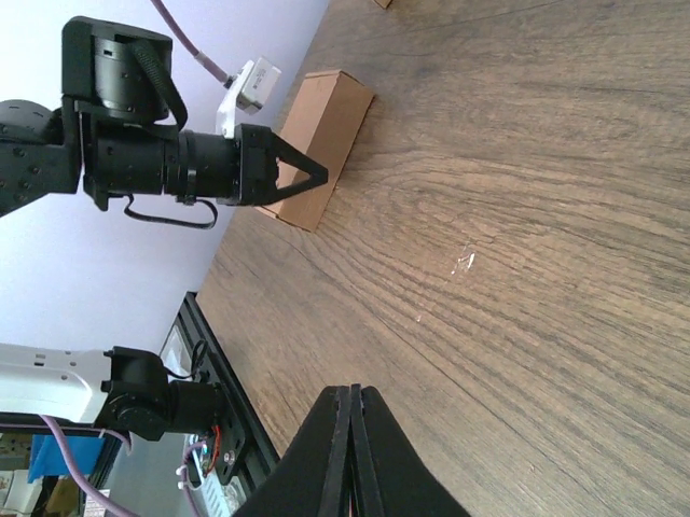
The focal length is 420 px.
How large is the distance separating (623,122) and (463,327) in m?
0.17

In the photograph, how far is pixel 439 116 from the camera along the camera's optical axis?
0.40m

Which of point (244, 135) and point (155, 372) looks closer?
point (244, 135)

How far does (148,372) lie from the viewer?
480 millimetres

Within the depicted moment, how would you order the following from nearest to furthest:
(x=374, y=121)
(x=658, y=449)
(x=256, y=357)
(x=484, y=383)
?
(x=658, y=449) → (x=484, y=383) → (x=374, y=121) → (x=256, y=357)

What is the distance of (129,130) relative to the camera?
0.33 metres

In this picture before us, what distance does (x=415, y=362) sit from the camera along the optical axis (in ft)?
1.08

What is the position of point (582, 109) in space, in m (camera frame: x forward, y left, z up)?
(0.285, -0.164, 0.102)

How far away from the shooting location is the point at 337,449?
0.225ft

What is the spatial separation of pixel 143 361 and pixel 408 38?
1.582 feet

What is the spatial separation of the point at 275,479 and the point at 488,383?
0.25m

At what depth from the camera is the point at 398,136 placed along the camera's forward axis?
17.19 inches

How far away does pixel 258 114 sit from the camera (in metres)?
0.76

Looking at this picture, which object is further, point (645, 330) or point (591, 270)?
point (591, 270)

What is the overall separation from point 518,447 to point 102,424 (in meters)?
0.42

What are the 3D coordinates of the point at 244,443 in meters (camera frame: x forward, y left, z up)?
(0.466, 0.110, -0.206)

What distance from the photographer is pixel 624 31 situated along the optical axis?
0.28 meters

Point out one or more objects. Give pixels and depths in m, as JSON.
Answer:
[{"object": "paper box", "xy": [323, 135], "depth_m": 0.483}]
